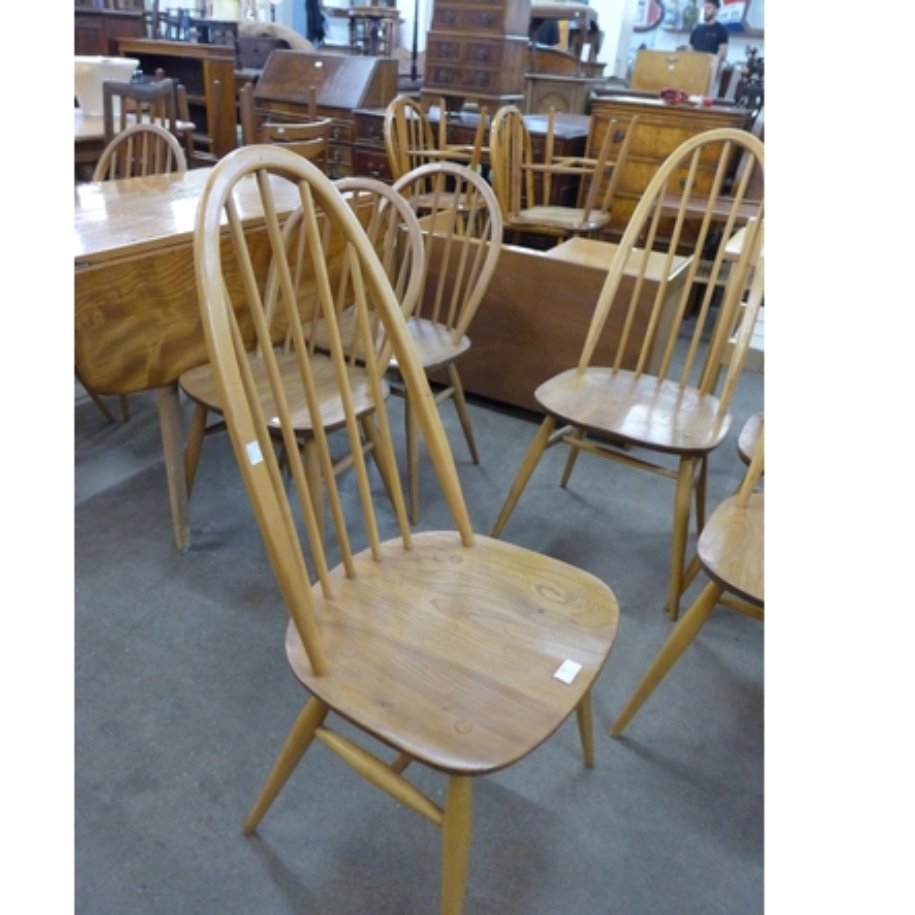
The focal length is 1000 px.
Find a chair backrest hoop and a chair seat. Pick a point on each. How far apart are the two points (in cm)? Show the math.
Chair backrest hoop: at (265, 364), depth ≈ 116.9 cm
Chair seat: at (457, 647), depth ≈ 120.7 cm
Gap across the image ≈ 40.3 cm
Depth gap = 120.7 − 116.9 = 3.8 cm
Straight-line distance = √(gap across the image² + depth gap²) = √(40.3² + 3.8²) = 40.5 cm
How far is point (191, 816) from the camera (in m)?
1.447
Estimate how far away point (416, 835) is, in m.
1.447
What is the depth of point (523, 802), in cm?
149.9
